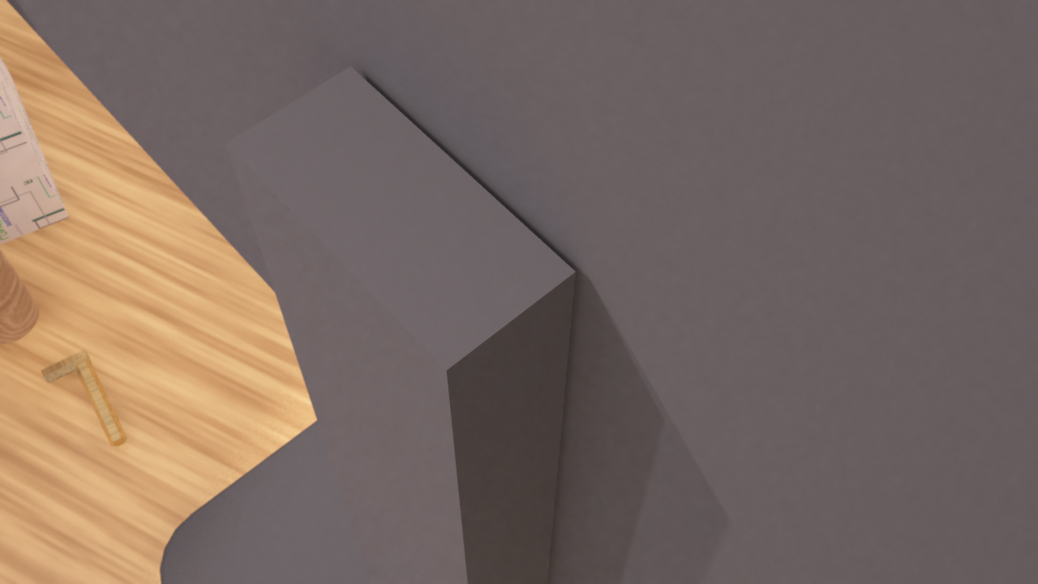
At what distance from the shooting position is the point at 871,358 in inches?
4.94

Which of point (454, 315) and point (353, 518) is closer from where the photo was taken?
point (454, 315)

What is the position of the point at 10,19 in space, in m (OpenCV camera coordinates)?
(-0.262, -0.140, 0.583)

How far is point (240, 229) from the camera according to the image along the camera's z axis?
0.338m

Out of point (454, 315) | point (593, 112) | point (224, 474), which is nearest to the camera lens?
point (593, 112)

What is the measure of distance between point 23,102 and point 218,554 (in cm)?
26.5

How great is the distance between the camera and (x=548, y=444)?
0.215m

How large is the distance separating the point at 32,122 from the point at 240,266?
0.454 feet

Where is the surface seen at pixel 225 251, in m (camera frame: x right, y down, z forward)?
(-0.131, -0.018, 0.507)

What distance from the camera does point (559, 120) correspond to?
5.85 inches

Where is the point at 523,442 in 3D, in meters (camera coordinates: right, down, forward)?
(0.001, 0.027, 0.204)

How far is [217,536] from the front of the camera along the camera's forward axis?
0.427 metres

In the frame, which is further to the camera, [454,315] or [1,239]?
[1,239]

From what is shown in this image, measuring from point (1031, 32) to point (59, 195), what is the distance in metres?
0.500

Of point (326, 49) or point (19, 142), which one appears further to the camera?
point (19, 142)

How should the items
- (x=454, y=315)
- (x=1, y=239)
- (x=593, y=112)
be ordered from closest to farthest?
(x=593, y=112)
(x=454, y=315)
(x=1, y=239)

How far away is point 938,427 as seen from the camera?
12.3cm

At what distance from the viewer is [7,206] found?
49.2 centimetres

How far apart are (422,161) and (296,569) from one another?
0.279 meters

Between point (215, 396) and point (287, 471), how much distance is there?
5.3 centimetres

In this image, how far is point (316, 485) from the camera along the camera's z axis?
1.436ft

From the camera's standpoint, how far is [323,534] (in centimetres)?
42.7

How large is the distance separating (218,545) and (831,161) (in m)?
0.361
